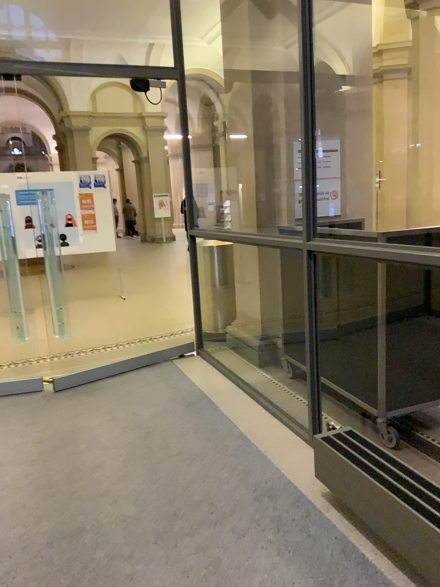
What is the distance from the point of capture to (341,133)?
3.99 metres

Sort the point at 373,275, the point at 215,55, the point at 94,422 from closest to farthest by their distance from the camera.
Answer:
1. the point at 373,275
2. the point at 94,422
3. the point at 215,55

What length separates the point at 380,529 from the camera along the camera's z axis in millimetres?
1856

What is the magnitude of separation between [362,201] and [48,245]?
2664 mm

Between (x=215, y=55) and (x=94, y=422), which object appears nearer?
(x=94, y=422)

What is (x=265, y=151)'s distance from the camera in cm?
381

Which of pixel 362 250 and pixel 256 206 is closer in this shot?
pixel 362 250

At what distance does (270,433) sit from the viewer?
2.89m

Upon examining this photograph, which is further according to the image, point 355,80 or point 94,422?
point 355,80

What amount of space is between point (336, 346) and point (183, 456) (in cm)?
114

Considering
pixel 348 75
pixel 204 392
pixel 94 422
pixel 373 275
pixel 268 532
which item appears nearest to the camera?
pixel 268 532

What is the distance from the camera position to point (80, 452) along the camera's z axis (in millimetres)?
2809

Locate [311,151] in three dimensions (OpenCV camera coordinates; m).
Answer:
(0.45, -0.66, 2.36)

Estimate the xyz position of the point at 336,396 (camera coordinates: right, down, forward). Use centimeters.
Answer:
(80, 74, 329)

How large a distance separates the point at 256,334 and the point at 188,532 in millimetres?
2243

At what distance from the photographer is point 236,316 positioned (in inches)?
180

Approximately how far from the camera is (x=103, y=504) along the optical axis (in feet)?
7.53

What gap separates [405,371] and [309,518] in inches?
41.1

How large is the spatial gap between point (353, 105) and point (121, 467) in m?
3.32

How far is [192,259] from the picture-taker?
4312 millimetres

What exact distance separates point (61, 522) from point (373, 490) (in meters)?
1.36

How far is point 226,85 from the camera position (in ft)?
13.8

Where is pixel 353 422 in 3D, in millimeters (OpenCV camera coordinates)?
(862, 868, 3131)
